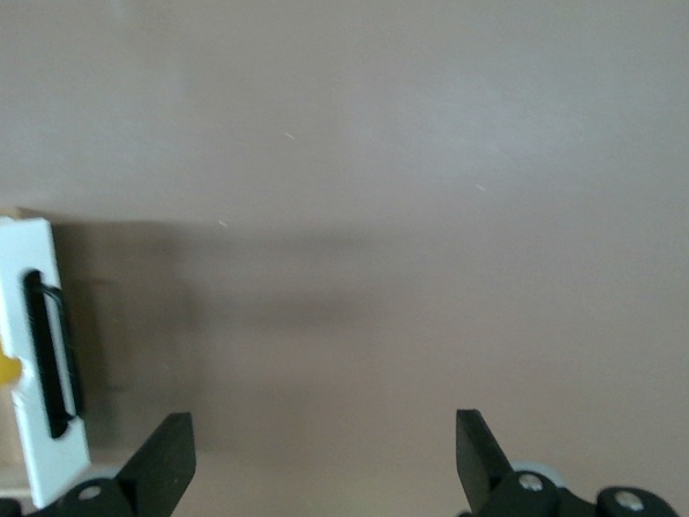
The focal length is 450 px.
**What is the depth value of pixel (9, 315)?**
Approximately 0.479 meters.

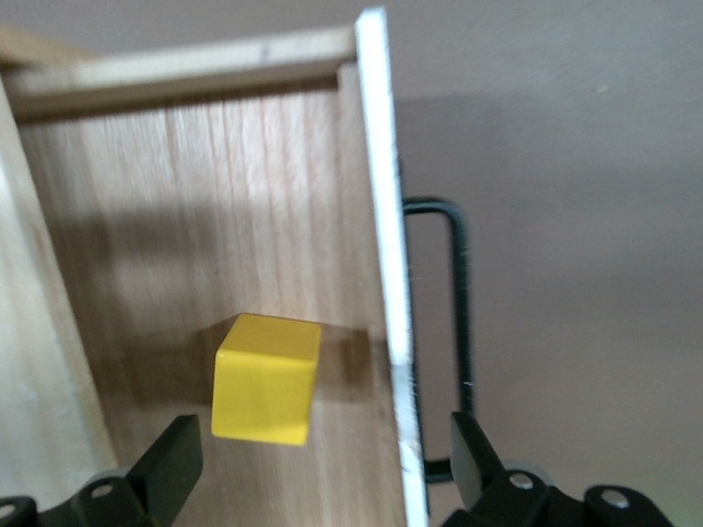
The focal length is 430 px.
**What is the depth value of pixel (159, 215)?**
Approximately 0.210 meters.

